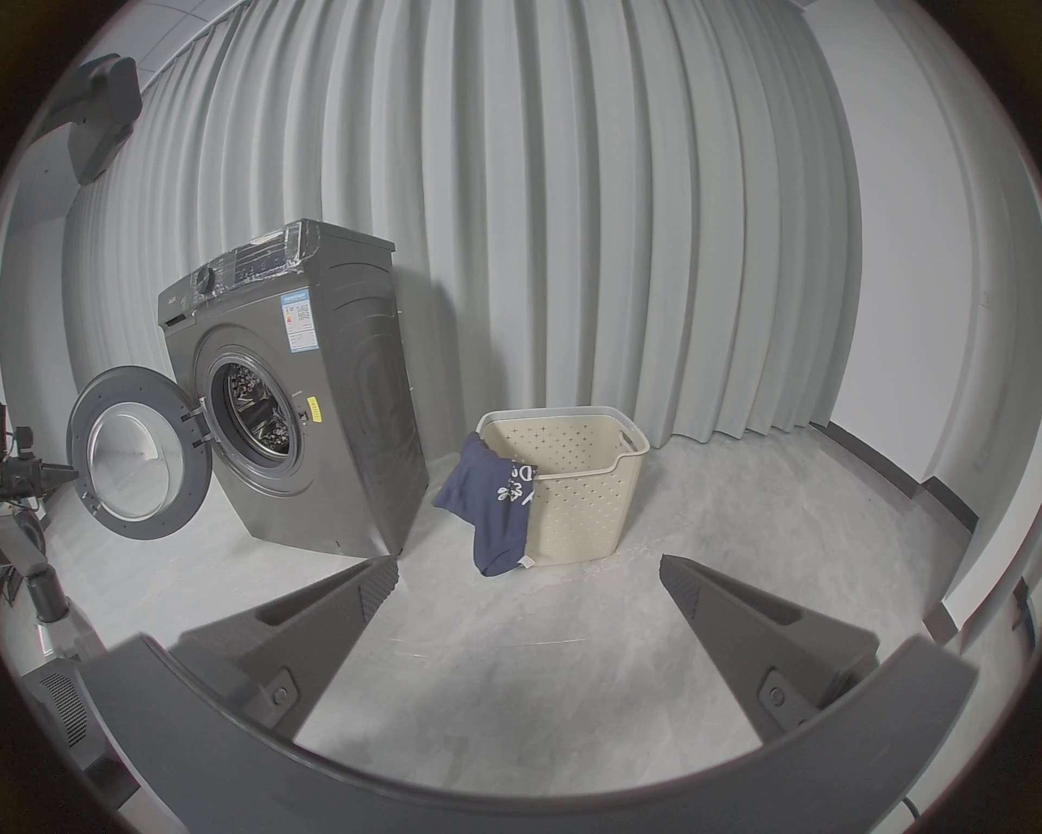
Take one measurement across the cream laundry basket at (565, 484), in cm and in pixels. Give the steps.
Physical size ≈ 42.0 cm
Opposite edges: (561, 408), (570, 562)
Size in pixels = √((570 - 561)² + (562 - 408)²) = 154 px
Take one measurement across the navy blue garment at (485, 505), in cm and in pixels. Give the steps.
Physical size ≈ 20.1 cm
Opposite edges: (444, 484), (527, 528)
Size in pixels = √((527 - 444)² + (528 - 484)²) = 94 px
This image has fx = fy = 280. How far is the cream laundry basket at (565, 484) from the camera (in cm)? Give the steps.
Depth = focal length · physical size / size in pixels = 280 · 42.0 / 154 = 76.4 cm
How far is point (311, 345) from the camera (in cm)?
44.2
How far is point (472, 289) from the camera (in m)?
0.927
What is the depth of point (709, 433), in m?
1.169
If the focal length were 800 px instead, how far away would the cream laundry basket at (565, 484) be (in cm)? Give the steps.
Depth = focal length · physical size / size in pixels = 800 · 42.0 / 154 = 218.2 cm
